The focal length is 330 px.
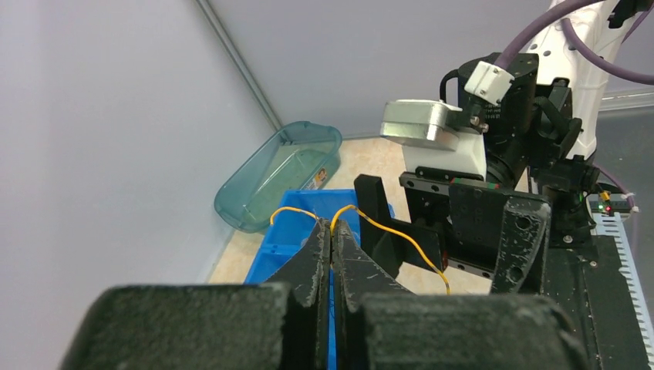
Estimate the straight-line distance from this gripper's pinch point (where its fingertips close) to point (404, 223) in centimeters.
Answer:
14.0

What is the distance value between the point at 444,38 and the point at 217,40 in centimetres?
59.2

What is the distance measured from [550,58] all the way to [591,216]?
40.1 cm

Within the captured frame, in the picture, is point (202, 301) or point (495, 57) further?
point (495, 57)

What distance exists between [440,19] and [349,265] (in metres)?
0.776

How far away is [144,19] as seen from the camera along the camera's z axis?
0.718 meters

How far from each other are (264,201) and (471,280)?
0.580 meters

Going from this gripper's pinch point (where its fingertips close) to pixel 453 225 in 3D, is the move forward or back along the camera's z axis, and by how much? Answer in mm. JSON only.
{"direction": "forward", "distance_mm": 93}

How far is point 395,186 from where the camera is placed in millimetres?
806

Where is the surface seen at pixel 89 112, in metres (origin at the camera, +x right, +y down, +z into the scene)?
(-0.458, -0.136, 0.622)

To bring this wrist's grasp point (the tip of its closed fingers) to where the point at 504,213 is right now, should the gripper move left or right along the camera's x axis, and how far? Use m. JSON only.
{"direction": "right", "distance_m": 0.103}

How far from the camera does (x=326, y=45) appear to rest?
2.797 feet

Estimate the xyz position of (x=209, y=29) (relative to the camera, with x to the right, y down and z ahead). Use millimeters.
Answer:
(-327, -413, 879)

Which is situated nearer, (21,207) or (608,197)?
(21,207)

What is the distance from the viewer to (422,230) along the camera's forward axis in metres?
0.266

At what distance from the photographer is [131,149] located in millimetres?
693

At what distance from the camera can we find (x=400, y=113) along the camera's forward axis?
0.212 metres

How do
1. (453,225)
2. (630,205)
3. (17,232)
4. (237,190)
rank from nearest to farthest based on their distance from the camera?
(453,225) → (17,232) → (630,205) → (237,190)

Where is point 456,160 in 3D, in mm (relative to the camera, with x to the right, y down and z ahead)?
(83, -16, 224)

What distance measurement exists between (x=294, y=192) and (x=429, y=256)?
50.4cm

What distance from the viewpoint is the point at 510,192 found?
204mm

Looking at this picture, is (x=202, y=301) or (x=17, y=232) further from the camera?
(x=17, y=232)

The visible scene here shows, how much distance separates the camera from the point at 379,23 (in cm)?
77.1

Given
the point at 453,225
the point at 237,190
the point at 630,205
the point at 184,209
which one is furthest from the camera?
the point at 237,190

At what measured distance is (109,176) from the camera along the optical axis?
65.3 centimetres

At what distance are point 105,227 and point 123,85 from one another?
0.289 meters

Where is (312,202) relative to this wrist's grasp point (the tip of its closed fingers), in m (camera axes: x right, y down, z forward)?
(-0.044, 0.020, 0.604)
